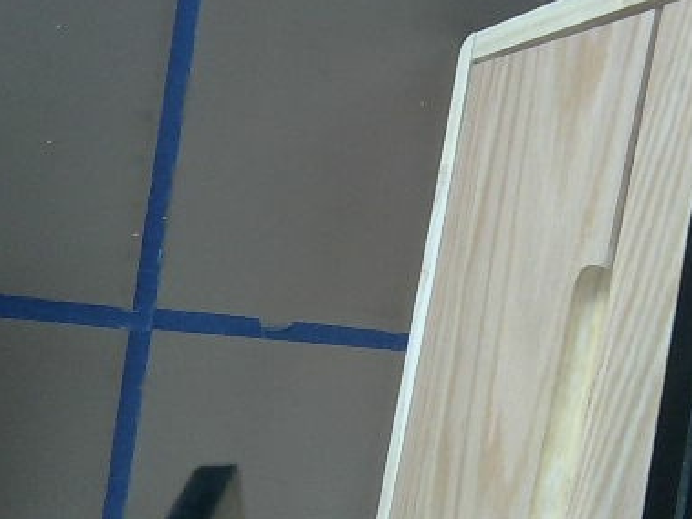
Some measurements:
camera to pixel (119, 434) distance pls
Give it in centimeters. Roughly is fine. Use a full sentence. Seen from the camera, pixel (119, 434) lies at a depth of 40 cm.
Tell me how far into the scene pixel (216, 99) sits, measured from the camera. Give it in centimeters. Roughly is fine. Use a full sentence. The distance from the camera to pixel (216, 99) is 40 cm.
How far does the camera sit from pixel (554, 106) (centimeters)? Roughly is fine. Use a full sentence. Pixel (554, 106) has a depth from the camera of 34 cm.
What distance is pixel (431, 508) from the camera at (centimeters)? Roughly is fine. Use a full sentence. The z-distance from the camera to pixel (431, 508) is 39 cm.
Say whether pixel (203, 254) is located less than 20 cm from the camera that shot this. No.
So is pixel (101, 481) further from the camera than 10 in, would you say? Yes.
